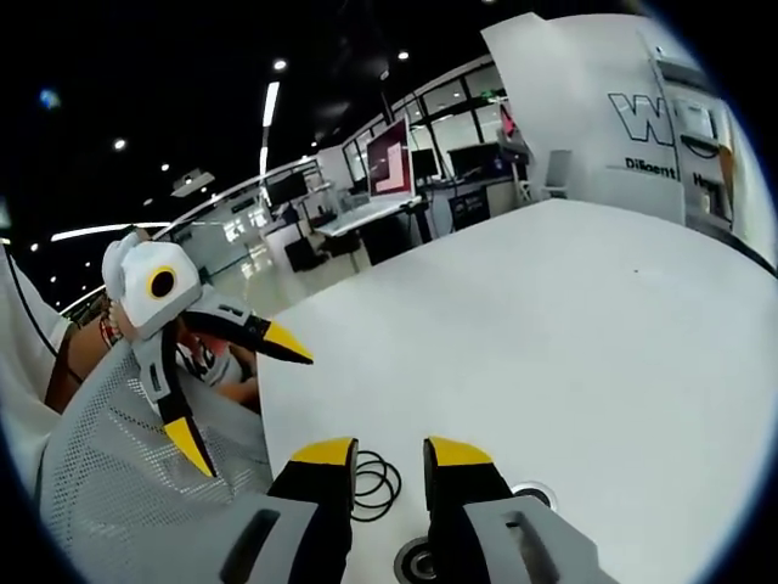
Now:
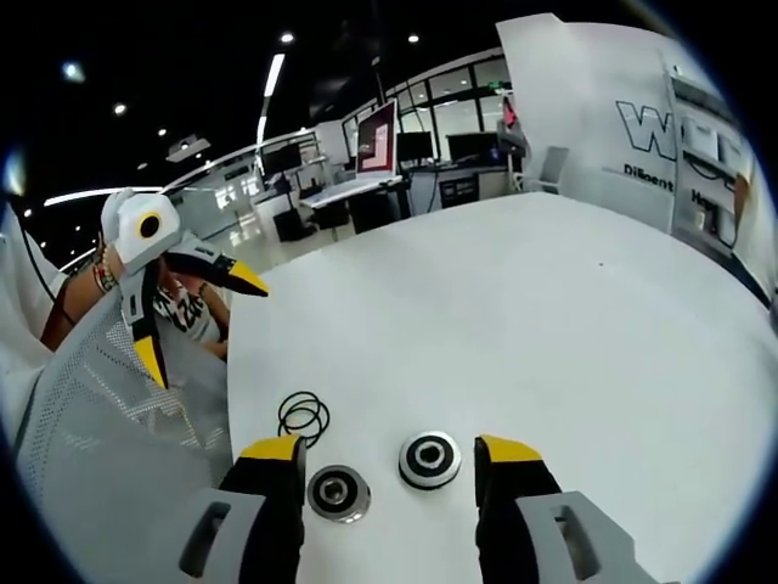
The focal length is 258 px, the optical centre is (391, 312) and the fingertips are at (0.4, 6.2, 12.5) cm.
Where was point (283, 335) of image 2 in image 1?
[323, 382]
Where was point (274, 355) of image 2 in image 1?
[312, 404]
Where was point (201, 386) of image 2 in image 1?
[229, 438]
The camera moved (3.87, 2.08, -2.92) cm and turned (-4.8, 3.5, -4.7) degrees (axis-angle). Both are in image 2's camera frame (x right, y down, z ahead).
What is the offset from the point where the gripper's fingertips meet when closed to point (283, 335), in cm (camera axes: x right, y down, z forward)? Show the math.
Same point in image 1: (323, 382)
Lens distortion: too large to triangulate
Depth by eye ≈ 32.2 cm
Right of the camera ≈ -14.4 cm
Down from the camera ≈ 3.0 cm
From the fingertips = (right, down, depth) - fingertips = (-14.4, 3.0, 32.2) - (0.4, 6.2, 12.5) = (-14.8, -3.2, 19.7) cm
Is that point where the fingertips would close? no
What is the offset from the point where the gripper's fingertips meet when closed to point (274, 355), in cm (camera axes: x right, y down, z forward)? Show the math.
Same point in image 1: (312, 404)
Lens distortion: too large to triangulate
Depth by eye ≈ 28.9 cm
Right of the camera ≈ -14.4 cm
Down from the camera ≈ 5.3 cm
From the fingertips = (right, down, depth) - fingertips = (-14.4, 5.3, 28.9) - (0.4, 6.2, 12.5) = (-14.8, -0.9, 16.4) cm
Is that point where the fingertips would close? no
